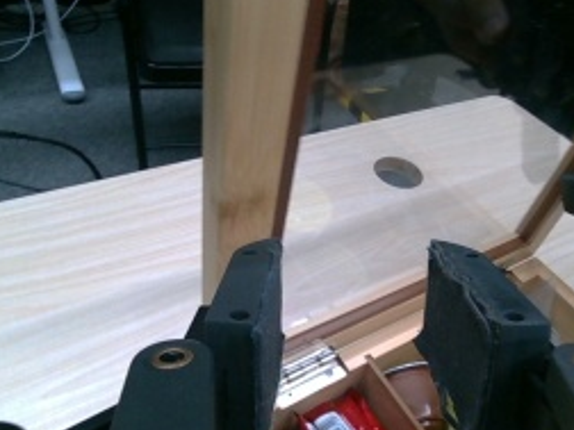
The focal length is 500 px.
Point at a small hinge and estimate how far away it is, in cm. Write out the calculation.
Location: (313, 369)
Endpoints: (295, 358), (313, 393)
Span in pixels = √((313 - 295)² + (393 - 358)²) = 39 px
True span ≈ 1.8 cm
Distance = focal length · true span / span in pixels = 500 · 1.8 / 39 = 23.1 cm
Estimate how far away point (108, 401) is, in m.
0.29
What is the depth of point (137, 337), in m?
0.32
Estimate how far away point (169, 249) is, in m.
0.37
